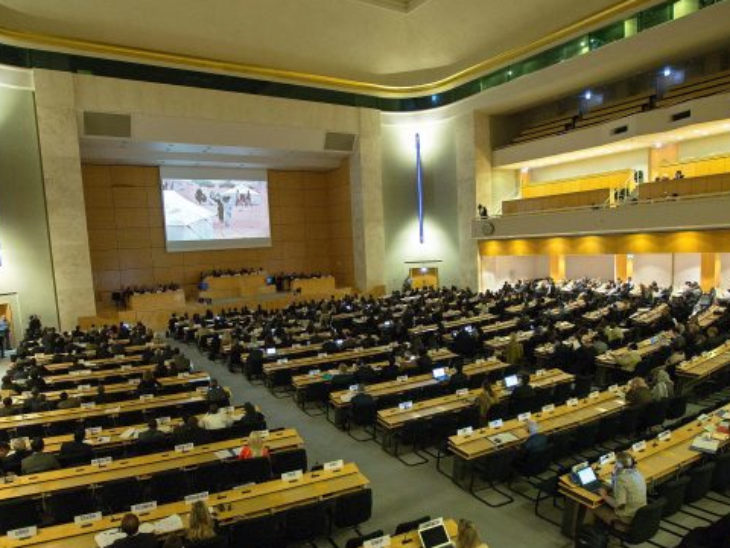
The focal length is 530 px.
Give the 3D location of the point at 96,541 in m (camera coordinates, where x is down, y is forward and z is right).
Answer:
(2.62, 5.31, -2.61)

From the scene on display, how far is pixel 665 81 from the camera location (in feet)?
74.0

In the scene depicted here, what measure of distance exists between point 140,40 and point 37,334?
12.8 metres

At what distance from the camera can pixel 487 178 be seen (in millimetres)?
28798

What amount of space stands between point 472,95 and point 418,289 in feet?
35.1

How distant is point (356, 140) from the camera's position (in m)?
29.7

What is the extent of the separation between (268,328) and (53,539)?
1180 centimetres

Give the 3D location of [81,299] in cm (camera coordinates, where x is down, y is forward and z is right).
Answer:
(107, 2284, -1168)

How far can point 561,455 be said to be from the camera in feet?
24.8

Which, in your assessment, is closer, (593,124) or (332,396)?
(332,396)

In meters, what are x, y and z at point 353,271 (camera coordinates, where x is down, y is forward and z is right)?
(-0.11, 31.24, -0.62)

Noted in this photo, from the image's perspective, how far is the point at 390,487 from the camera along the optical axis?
7677mm

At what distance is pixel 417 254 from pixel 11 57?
66.7 feet

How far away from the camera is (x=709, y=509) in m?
6.43

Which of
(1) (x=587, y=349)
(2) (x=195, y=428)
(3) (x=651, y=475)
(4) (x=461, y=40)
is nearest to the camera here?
(3) (x=651, y=475)

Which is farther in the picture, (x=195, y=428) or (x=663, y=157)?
(x=663, y=157)

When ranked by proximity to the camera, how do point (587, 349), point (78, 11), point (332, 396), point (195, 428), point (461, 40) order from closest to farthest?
1. point (195, 428)
2. point (332, 396)
3. point (587, 349)
4. point (78, 11)
5. point (461, 40)

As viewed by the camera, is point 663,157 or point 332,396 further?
point 663,157

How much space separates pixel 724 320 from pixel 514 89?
49.9 ft

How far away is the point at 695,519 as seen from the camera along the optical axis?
6228 millimetres

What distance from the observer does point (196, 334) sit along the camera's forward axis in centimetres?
1830

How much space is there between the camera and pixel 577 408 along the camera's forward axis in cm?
840

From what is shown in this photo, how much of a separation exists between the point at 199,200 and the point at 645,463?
2711 cm
